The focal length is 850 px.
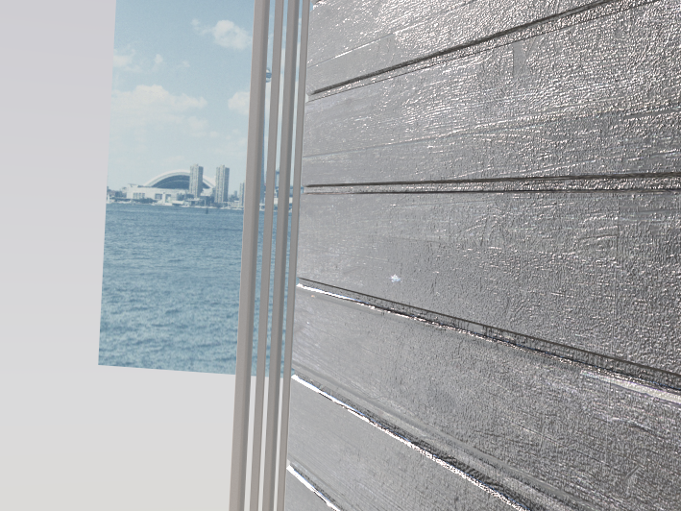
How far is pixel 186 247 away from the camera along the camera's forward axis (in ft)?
103

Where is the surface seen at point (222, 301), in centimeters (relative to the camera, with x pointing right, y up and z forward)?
(-430, -165, 3127)

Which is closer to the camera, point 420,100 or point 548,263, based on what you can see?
point 548,263

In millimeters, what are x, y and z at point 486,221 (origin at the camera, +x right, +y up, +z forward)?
(127, 30, 735)

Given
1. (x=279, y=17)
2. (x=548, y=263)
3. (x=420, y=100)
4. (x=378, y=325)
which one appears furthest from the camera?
(x=279, y=17)

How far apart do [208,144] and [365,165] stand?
30.8 metres

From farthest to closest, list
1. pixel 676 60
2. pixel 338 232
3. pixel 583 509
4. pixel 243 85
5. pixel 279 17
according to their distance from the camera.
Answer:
pixel 243 85, pixel 279 17, pixel 338 232, pixel 583 509, pixel 676 60

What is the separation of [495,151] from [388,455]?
36 cm

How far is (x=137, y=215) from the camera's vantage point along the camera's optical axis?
31.6 meters

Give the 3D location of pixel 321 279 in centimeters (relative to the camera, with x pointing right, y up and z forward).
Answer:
(-2, -3, 109)

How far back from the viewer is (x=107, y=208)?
31.7 m

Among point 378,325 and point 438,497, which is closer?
point 438,497

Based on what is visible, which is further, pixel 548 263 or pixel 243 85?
pixel 243 85

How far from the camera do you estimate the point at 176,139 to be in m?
31.3

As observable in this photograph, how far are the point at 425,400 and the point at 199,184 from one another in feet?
102

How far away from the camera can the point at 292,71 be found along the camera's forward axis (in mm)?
1655

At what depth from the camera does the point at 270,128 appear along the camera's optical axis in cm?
163

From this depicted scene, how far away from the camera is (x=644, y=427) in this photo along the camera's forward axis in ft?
1.81

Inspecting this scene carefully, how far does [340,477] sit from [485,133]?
48 centimetres

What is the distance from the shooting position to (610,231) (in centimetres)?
59

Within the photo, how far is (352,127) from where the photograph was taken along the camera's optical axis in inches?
39.8

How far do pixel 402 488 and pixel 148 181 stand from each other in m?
31.5

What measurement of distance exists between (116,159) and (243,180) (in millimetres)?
4829
